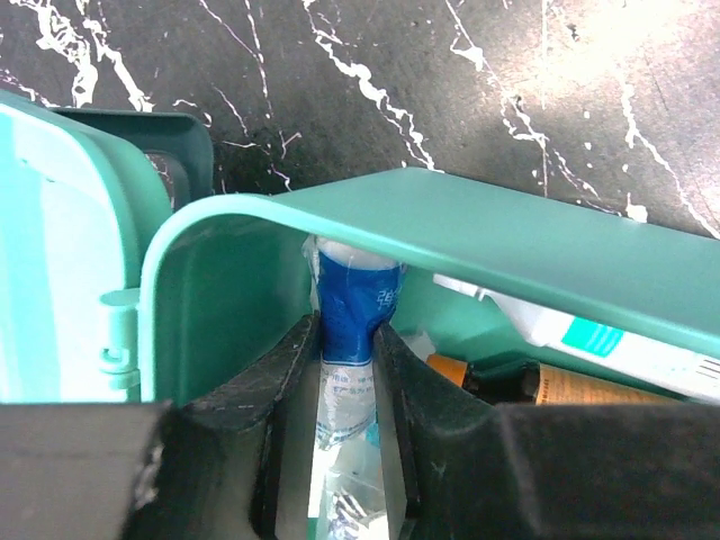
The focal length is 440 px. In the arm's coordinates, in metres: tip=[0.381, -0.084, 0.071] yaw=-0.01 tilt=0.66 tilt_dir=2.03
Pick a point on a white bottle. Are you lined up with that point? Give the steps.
White bottle: pixel (686, 371)
Going straight down, the gripper lands at: (346, 329)
Gap right in the image ≈ 0.100 m
Gap up in the image ≈ -0.002 m
Image right, in the arm's axes = (cos(yaw), sin(yaw)) = (cos(-0.01), sin(-0.01)) = (1.000, -0.010)
Image up, in the arm's axes = (-sin(yaw), cos(yaw)) = (0.010, 1.000)
Move = gap right · image right + gap up · image up = 0.100 · (1.000, -0.010) + (-0.002) · (0.010, 1.000) = (0.100, -0.003) m
Target = tip + move = (0.381, -0.084) + (0.100, -0.003) = (0.481, -0.087) m
Distance to move = √(0.100² + (-0.003)²) = 0.100 m
Lined up (within 0.02 m)? 0.100 ≥ 0.02, so no
